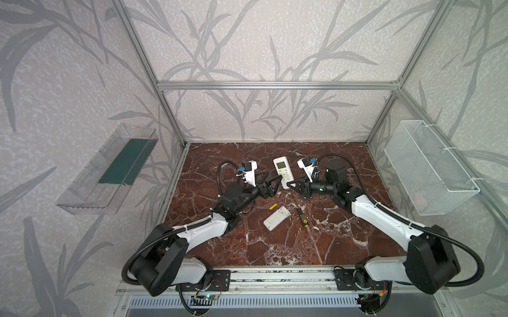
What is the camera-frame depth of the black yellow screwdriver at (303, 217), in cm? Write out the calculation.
Edge pixels: (299, 207), (307, 227)
Actual span ≈ 9.9 cm
Span in pixels = √((307 - 299)² + (227 - 207)²) = 22 px
Focal length ≈ 190 px
Depth = focal length × actual span / span in pixels = 190 × 9.9 / 22 = 85.5 cm
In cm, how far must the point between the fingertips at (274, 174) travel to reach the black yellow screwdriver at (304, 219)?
28.8
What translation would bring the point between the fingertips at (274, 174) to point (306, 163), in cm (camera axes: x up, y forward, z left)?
4.5, -6.1, -11.7
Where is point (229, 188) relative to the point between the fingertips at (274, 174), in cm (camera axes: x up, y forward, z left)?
-3.5, -14.2, 15.0
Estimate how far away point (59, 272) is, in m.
0.540
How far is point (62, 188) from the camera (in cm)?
54.8
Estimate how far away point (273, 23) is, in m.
0.791
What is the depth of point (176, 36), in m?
0.818
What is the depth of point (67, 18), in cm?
56.1
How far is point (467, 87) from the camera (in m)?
0.675
